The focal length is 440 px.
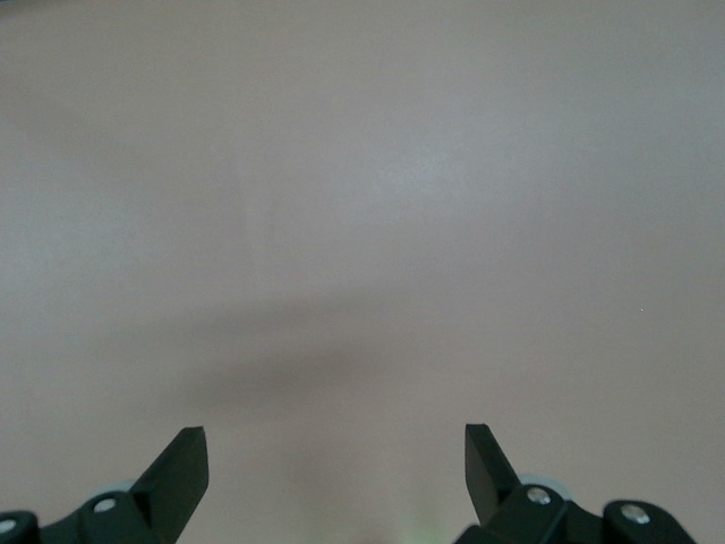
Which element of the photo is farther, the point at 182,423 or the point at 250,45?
the point at 182,423

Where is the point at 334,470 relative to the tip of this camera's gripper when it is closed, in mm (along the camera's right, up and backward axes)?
(-38, -254, -532)

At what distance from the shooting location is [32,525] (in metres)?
0.097

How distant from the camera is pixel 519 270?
65.2 cm

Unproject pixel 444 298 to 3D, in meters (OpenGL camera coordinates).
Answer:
(0.119, -0.037, -0.660)

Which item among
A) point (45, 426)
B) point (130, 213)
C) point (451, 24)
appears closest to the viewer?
point (451, 24)

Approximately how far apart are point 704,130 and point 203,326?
790mm

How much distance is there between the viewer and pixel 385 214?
0.647 m

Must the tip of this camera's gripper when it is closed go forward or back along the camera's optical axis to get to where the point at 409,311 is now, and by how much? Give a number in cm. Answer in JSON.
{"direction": "forward", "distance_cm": 49.9}

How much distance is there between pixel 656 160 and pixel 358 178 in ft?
1.418

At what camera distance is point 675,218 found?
2.093 feet

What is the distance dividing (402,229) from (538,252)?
0.204 meters

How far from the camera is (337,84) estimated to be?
2.053 feet

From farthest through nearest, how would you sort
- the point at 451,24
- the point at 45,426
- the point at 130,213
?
the point at 45,426, the point at 130,213, the point at 451,24

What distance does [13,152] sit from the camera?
647 mm

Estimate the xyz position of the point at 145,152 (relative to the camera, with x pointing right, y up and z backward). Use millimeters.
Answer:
(-325, 179, -643)

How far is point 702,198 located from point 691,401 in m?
0.310

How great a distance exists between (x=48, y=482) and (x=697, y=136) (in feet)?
3.715

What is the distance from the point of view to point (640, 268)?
0.648 m

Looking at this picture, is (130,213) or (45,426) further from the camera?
(45,426)

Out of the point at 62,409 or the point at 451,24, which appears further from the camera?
the point at 62,409

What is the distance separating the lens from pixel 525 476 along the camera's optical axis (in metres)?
0.689

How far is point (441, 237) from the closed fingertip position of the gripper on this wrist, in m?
0.513

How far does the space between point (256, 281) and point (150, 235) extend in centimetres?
17.5

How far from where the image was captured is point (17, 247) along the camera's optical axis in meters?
0.663

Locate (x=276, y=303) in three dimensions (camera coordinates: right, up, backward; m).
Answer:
(-0.134, -0.045, -0.666)

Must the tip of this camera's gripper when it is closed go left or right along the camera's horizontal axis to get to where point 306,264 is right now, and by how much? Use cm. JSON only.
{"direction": "left", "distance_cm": 7.8}
